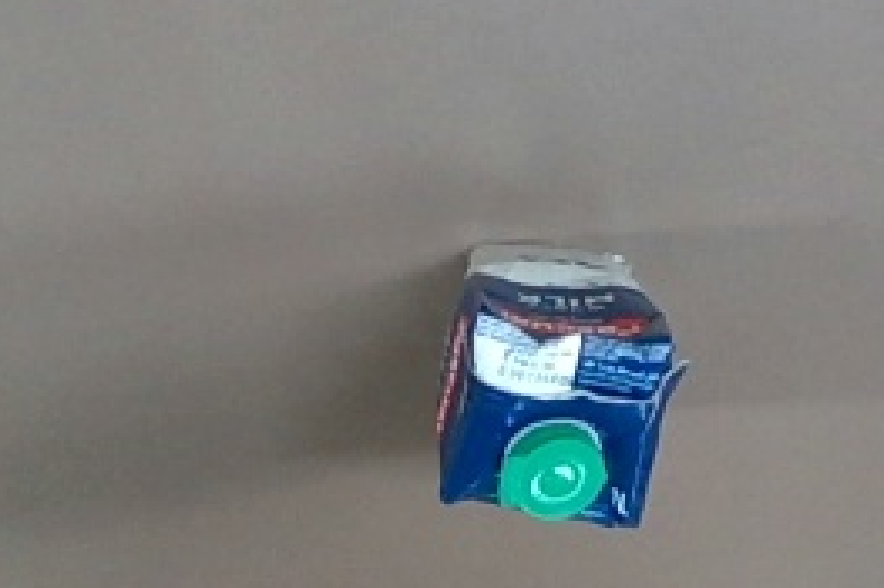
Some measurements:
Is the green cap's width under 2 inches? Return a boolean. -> True
